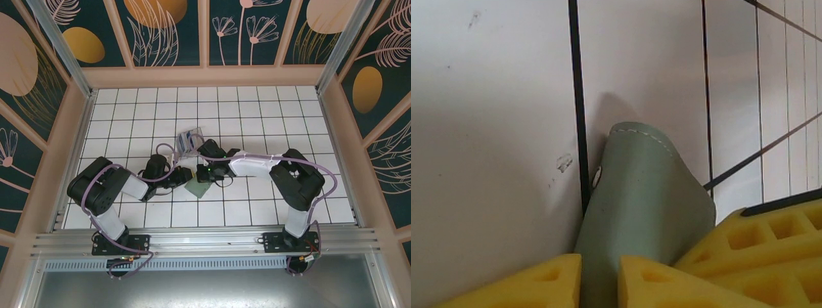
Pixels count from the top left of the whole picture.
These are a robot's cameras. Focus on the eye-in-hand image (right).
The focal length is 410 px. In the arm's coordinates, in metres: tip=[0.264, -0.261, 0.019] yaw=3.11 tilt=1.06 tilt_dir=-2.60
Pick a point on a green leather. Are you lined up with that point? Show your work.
Green leather: pixel (643, 185)
Spot straight below the gripper: (599, 273)
Offset right in the image: about 0.016 m
Offset up in the image: about 0.019 m
Image right, in the arm's axes = (cos(yaw), sin(yaw)) = (cos(3.11), sin(3.11)) = (-1.000, 0.032)
Image up, in the arm's axes = (-sin(yaw), cos(yaw)) = (-0.032, -1.000)
Move = offset right * image right + offset up * image up = 0.016 * (-1.000, 0.032) + 0.019 * (-0.032, -1.000) = (-0.017, -0.018) m
New position = tip + move = (0.264, -0.261) + (-0.017, -0.018) = (0.247, -0.279) m
Length of the move = sqrt((-0.017)^2 + (-0.018)^2) = 0.025 m
Lined up (within 0.02 m)? 0.025 >= 0.02, so no
